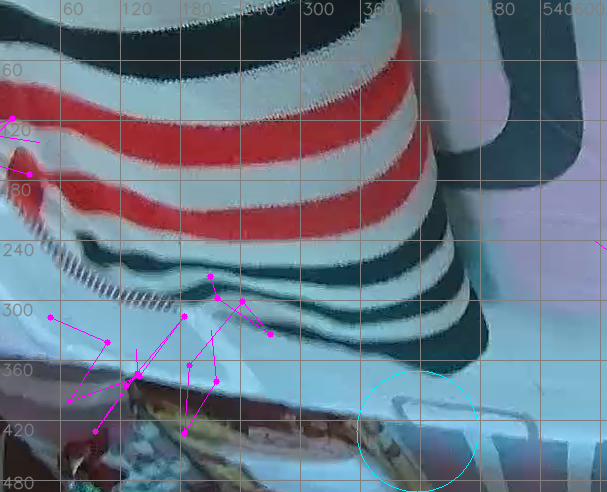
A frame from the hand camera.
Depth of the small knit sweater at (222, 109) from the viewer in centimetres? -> Around 20.2 cm.
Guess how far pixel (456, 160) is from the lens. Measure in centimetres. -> Around 27.8 cm.
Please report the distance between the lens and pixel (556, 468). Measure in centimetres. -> Around 144.8 cm.
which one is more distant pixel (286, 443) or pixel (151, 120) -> Pixel (286, 443).
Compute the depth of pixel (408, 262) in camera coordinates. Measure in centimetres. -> Around 26.6 cm.
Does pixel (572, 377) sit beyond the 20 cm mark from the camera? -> Yes.
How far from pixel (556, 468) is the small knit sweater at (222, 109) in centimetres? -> Around 147.2 cm.
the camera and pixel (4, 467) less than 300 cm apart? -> Yes.
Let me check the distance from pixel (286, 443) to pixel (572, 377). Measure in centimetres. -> Around 101.1 cm.
